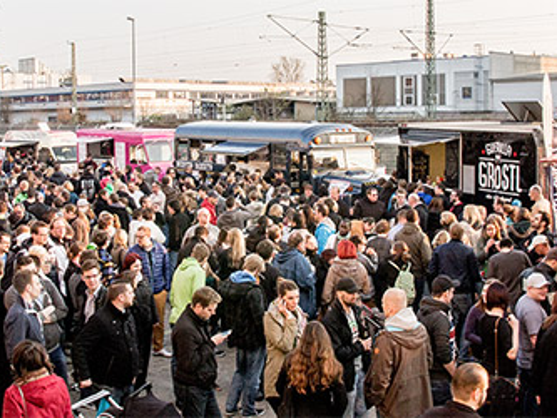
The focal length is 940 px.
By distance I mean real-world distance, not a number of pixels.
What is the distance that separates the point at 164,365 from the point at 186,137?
19.6 m

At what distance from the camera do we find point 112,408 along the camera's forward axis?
22.9 ft

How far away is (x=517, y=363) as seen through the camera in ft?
25.4

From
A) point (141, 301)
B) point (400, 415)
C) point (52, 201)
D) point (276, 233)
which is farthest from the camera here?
point (52, 201)

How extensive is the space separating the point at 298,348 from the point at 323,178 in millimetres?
16780

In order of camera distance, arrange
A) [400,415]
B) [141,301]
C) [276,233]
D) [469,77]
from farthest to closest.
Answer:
[469,77] > [276,233] > [141,301] > [400,415]

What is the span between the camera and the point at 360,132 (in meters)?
24.3

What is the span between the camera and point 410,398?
672 cm

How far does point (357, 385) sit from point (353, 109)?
223ft

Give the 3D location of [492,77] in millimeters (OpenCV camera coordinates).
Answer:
(15996, -9810, 70180)

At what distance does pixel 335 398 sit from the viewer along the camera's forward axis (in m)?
6.50

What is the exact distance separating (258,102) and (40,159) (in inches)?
1135

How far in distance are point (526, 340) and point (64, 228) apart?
608 centimetres

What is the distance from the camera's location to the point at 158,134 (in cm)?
3230

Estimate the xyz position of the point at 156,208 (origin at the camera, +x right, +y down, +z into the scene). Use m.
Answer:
(-1.96, -0.01, 15.09)

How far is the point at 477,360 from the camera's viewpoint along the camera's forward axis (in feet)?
25.2

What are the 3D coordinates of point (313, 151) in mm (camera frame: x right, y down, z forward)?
(874, -1436, 23387)

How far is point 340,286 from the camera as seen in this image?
728 cm

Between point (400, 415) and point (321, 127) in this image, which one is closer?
point (400, 415)

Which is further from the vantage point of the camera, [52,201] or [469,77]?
[469,77]

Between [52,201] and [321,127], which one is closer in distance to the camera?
[52,201]

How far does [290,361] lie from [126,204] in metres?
10.8

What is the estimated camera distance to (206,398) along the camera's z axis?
7616 mm
